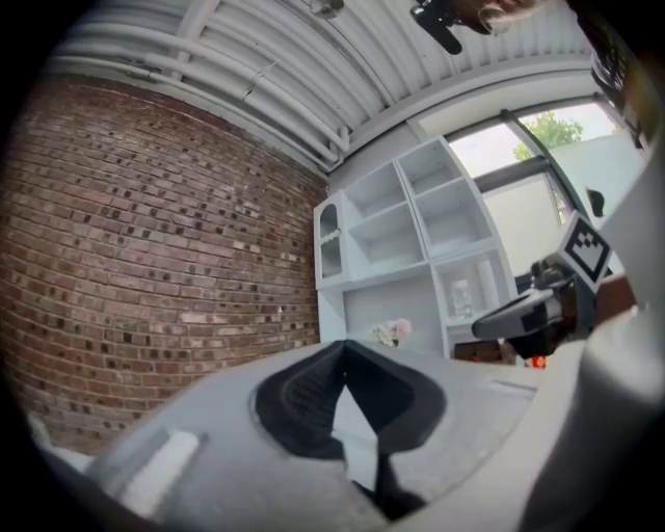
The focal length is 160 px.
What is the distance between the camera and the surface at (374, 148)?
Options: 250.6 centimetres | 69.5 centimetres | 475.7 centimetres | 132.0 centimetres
132.0 centimetres
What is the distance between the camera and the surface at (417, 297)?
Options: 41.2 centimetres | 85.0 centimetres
85.0 centimetres
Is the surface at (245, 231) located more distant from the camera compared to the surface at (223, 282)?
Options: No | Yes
Yes
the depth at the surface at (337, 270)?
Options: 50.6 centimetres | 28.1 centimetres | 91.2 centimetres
91.2 centimetres
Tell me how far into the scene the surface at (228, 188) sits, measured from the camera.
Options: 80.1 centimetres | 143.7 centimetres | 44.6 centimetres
80.1 centimetres
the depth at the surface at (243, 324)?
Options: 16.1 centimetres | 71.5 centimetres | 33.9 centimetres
71.5 centimetres
